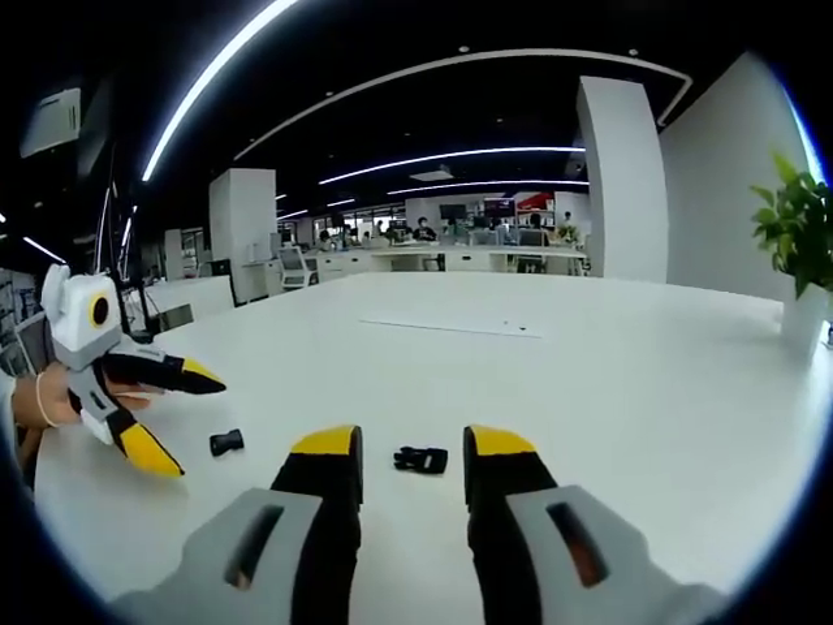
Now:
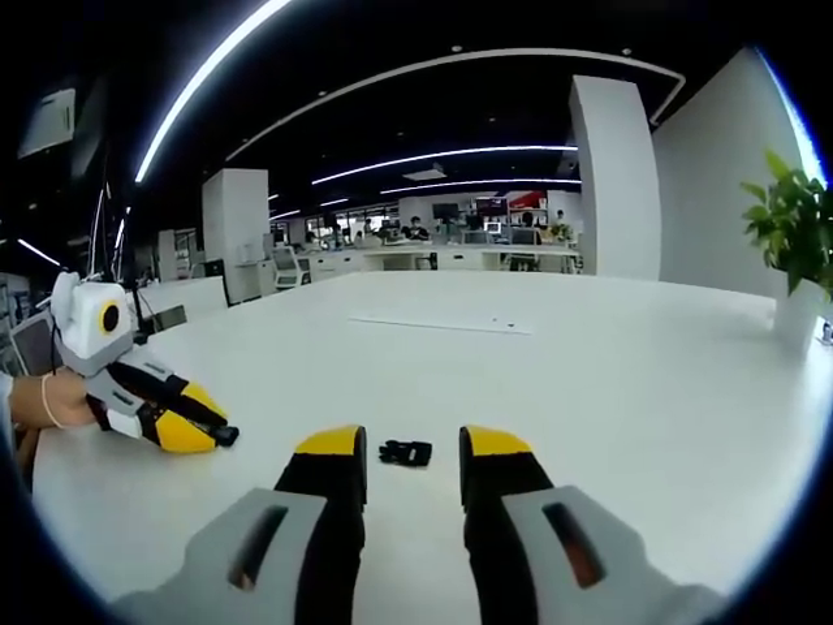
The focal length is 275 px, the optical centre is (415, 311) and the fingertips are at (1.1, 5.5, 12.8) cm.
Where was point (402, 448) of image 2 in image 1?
[417, 455]
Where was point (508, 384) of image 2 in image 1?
[518, 388]
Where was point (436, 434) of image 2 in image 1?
[444, 437]
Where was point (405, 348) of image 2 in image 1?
[415, 351]
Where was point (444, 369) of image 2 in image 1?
[455, 372]
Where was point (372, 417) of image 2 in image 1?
[376, 421]
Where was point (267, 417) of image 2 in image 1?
[274, 421]
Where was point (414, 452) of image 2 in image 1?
[430, 459]
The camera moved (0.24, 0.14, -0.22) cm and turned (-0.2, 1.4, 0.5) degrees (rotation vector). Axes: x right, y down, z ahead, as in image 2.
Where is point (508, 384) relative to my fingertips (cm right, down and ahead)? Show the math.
Same point in image 1: (518, 388)
Lens distortion: small
Without the rotation = (518, 388) rotated by (0.2, -1.4, -0.5) degrees = (511, 385)
Parallax in x = 511 − 508 = 3 px, too small to triangulate
Estimated depth ≈ 22.6 cm
Right of the camera ≈ 8.1 cm
Down from the camera ≈ 6.4 cm
From the fingertips = (right, down, depth) − fingertips = (8.1, 6.4, 22.6) − (1.1, 5.5, 12.8) = (7.0, 0.9, 9.8) cm
Between the fingers? no
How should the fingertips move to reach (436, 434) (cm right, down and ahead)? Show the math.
Same point in image 1: (444, 437)
Lens distortion: small
Without the rotation = (444, 437) rotated by (0.2, -1.4, -0.5) degrees = (438, 435)
Parallax in x = 438 − 436 = 2 px, too small to triangulate
Estimated depth ≈ 17.2 cm
Right of the camera ≈ 1.4 cm
Down from the camera ≈ 8.3 cm
From the fingertips = (right, down, depth) − fingertips = (1.4, 8.3, 17.2) − (1.1, 5.5, 12.8) = (0.3, 2.8, 4.4) cm
Between the fingers? no
